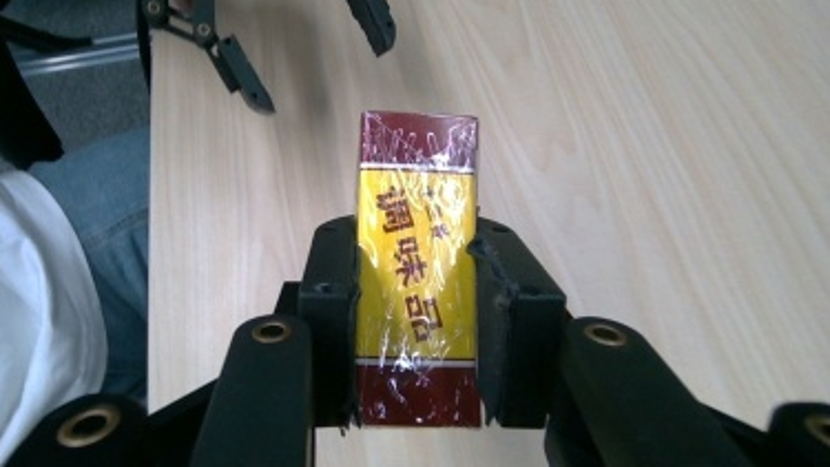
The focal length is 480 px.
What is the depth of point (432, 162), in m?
0.093
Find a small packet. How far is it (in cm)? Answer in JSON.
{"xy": [417, 206], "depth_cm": 9.3}
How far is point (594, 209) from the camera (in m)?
0.270
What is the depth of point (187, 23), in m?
0.231
